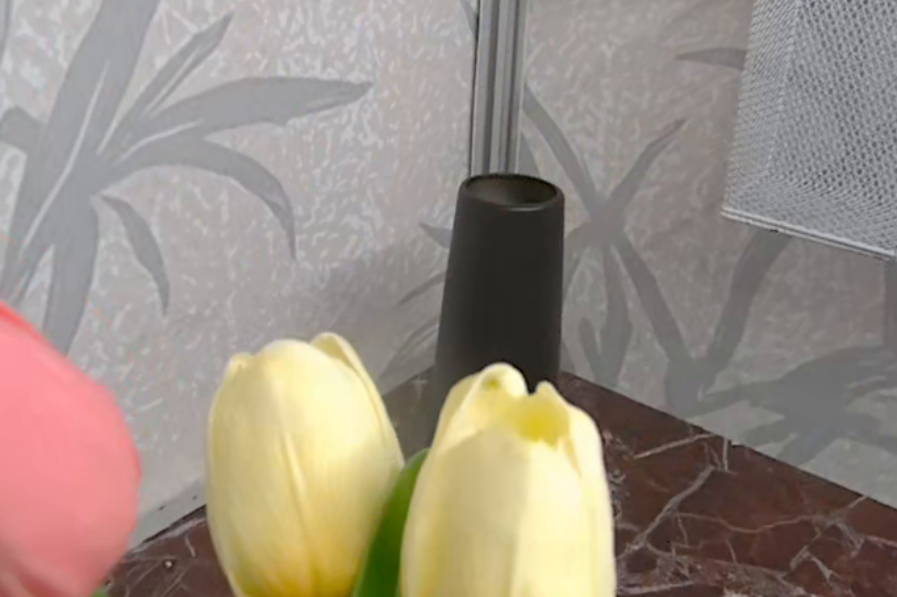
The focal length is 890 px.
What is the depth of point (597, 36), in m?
0.777
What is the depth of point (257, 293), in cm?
69.7
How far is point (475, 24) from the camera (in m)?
0.817
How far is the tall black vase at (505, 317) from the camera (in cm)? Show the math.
Physical span ≈ 8.2 cm
Edge pixels: (442, 306), (560, 328)
Span in pixels = √((560 − 442)² + (328 − 306)²) = 120 px
Depth = focal length × physical span ÷ span in pixels = 890 × 8.2 ÷ 120 = 60.8 cm
